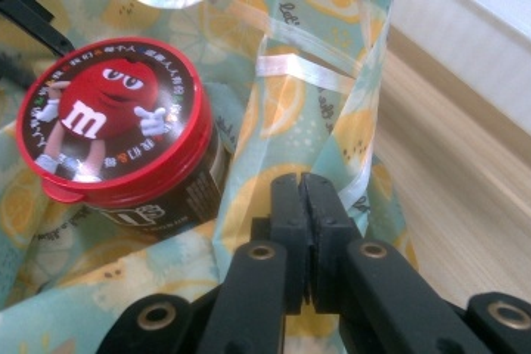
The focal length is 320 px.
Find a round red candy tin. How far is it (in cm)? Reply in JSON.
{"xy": [121, 148], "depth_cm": 10.2}
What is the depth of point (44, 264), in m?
0.16
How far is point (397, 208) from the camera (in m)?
0.17
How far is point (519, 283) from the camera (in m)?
0.15
